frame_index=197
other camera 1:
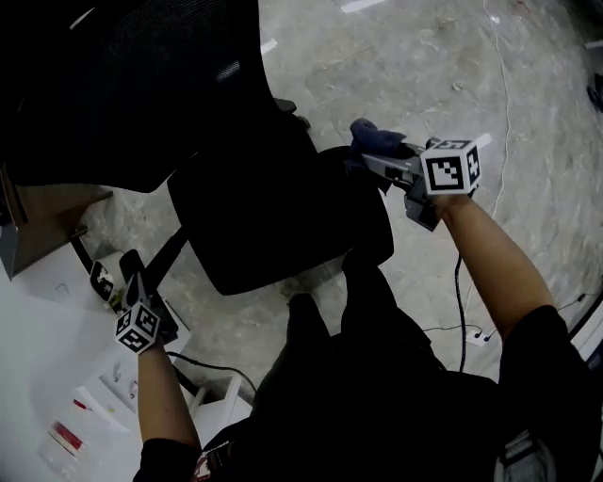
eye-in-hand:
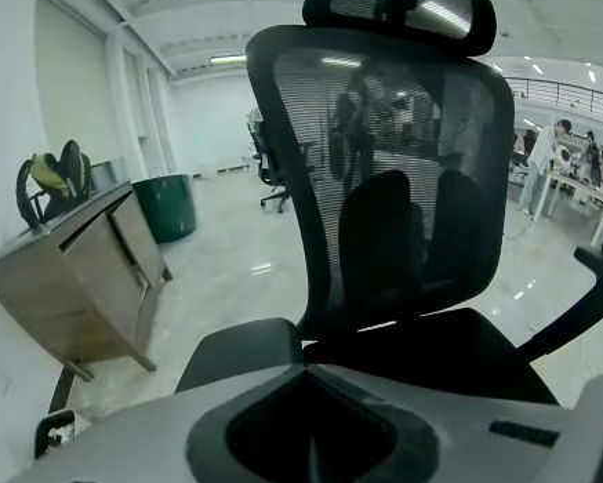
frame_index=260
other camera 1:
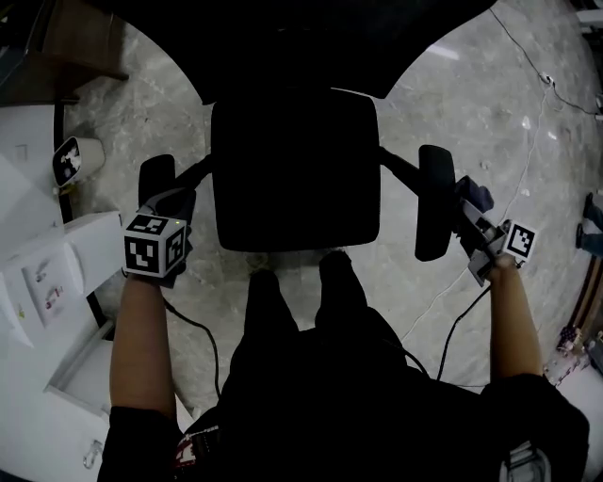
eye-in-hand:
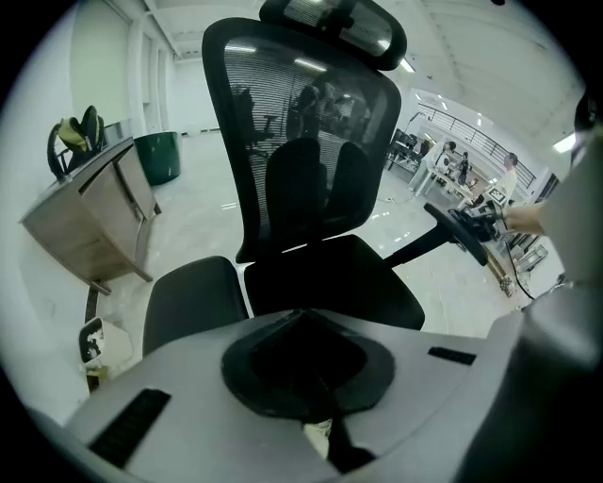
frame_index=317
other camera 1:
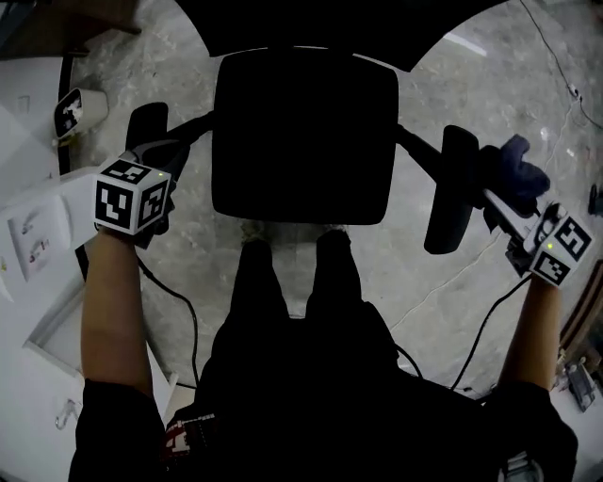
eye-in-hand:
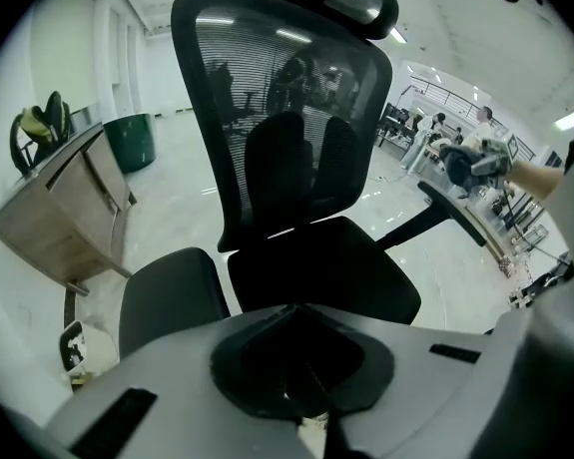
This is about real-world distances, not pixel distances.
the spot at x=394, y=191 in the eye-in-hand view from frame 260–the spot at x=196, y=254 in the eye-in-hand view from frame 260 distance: 133.6 inches
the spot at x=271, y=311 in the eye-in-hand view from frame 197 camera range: 44.2 inches
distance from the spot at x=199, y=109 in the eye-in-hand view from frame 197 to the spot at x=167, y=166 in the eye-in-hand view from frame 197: 69.7 inches
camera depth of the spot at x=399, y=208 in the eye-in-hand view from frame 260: 79.8 inches
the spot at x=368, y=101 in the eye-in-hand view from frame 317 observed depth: 10.5 inches
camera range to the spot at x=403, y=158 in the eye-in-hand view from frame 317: 111.5 inches
